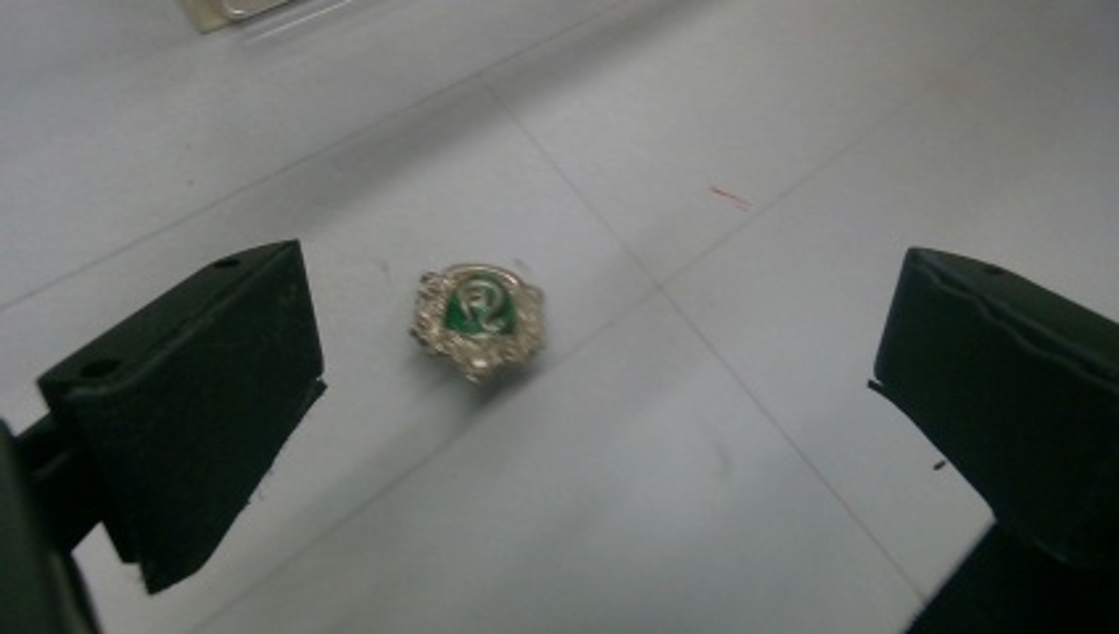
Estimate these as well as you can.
[request] Is the silver crest badge's width under 2 centimeters?
[reply] no
[request] Give the depth of the silver crest badge relative to the camera. In cm, please. Just the number.
[reply] 14.7
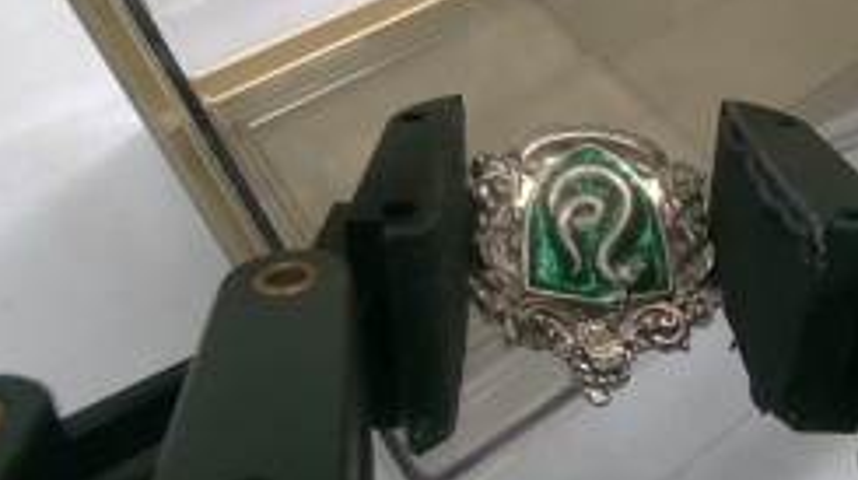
[request] Give the depth of the silver crest badge relative to the camera. In cm, please. Just the number.
[reply] 8.5
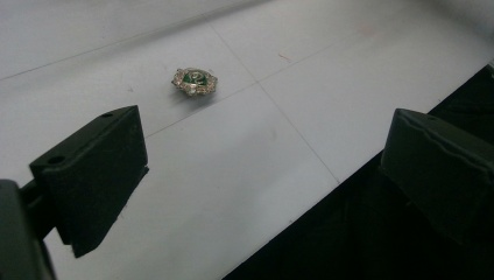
[request] Give the depth of the silver crest badge relative to the camera. In cm, please. Just the number.
[reply] 19.7
